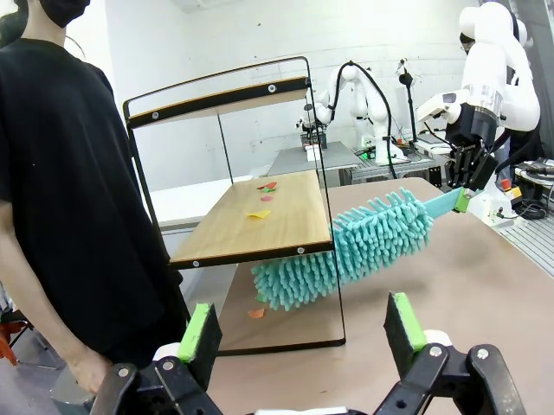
How much distance separates the camera from the surface at (104, 317)? Round it. 46cm.
How much distance separates the camera from the surface at (304, 269)? Round it. 43cm.
How much distance separates the camera from the surface at (273, 87)? Round it. 29cm.
How much distance separates the camera from the surface at (35, 239)? Round it. 37cm.
How much distance separates the camera from the surface at (271, 404)? Round it. 32cm.
How much distance separates the camera from the surface at (188, 33)? Round it. 300cm.
